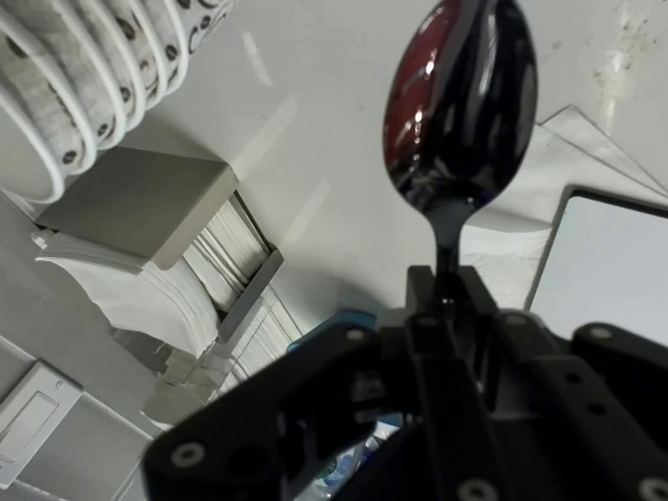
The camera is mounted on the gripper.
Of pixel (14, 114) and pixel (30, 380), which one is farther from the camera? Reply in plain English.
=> It would be pixel (30, 380).
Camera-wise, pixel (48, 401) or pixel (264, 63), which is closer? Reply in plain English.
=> Pixel (264, 63) is nearer the lens.
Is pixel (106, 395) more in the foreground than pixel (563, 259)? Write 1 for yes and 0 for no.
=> 0
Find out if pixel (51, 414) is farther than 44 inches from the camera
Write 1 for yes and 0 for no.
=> 0
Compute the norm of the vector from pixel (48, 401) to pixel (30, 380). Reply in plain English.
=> Somewhere around 1.3 inches.
